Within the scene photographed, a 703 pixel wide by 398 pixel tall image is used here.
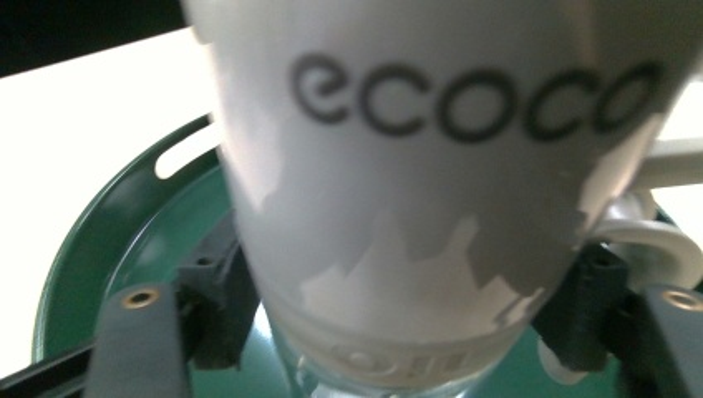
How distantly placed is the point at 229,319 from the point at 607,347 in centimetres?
7.6

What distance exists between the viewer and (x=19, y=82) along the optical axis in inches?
15.48

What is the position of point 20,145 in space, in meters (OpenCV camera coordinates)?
(-0.286, -0.046, 0.311)

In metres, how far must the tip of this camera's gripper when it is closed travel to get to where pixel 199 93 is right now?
0.341

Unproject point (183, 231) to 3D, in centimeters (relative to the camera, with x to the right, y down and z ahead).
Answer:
(-11.0, 2.2, 23.6)

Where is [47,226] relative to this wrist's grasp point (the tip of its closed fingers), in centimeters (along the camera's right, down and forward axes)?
(-21.6, 1.2, 13.1)

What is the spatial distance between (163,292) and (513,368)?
169mm

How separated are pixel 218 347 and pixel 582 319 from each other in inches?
2.95

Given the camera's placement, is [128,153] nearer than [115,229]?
No

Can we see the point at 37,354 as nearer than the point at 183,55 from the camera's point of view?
Yes

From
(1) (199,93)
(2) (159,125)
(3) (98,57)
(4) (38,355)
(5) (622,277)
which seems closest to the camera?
(5) (622,277)

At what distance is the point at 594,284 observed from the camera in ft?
0.225

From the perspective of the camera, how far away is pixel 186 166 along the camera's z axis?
265mm

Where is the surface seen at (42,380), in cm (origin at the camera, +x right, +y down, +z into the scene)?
(-5.1, 3.0, 5.9)

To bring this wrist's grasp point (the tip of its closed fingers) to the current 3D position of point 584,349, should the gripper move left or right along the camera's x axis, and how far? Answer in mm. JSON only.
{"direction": "right", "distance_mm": 39}

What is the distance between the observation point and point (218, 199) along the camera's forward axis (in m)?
0.259

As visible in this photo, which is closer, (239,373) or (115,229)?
(239,373)

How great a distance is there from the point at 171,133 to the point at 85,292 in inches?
4.40

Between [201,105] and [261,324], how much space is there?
261 millimetres

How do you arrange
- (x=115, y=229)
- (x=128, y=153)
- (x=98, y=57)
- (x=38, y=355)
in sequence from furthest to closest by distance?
1. (x=98, y=57)
2. (x=128, y=153)
3. (x=115, y=229)
4. (x=38, y=355)

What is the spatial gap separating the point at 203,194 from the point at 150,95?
19.2 cm

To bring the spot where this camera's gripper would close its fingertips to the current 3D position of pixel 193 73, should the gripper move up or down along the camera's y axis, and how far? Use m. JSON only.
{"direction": "up", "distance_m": 0.152}

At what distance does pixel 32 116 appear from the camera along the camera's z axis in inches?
13.56

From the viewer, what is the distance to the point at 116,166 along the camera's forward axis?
0.958 ft

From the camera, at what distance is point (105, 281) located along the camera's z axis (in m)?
0.198

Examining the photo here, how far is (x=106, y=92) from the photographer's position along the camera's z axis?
38.3 centimetres

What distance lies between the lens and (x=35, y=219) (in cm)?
24.9
